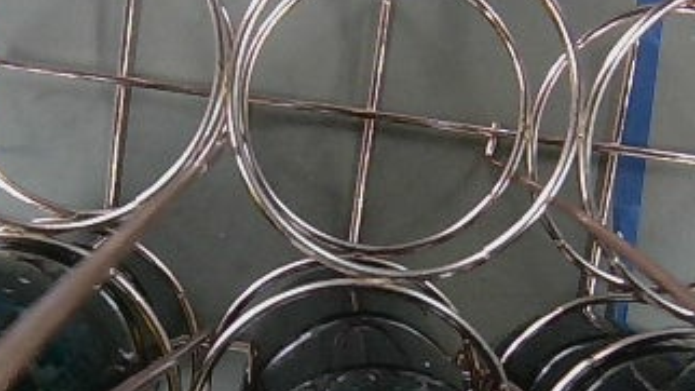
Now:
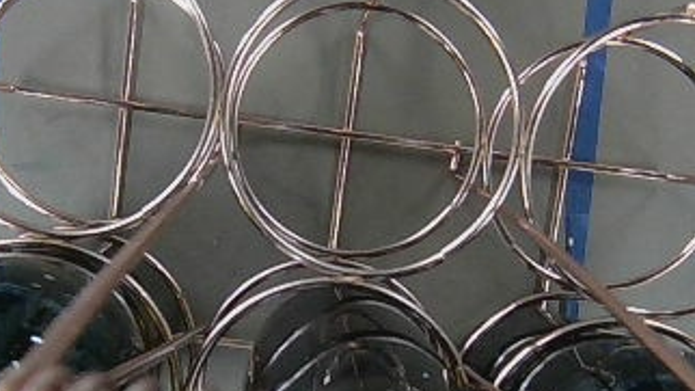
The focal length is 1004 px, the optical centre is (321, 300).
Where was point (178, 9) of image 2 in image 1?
out of view
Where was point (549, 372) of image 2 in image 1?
out of view
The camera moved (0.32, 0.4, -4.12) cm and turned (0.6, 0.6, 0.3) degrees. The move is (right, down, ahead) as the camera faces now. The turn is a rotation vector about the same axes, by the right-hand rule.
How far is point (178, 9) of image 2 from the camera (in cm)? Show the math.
Match in image 1: out of view, so can't triangulate
Depth ≈ 38.8 cm
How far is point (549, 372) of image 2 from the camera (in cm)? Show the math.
Match in image 1: out of view, so can't triangulate
Depth ≈ 28.5 cm
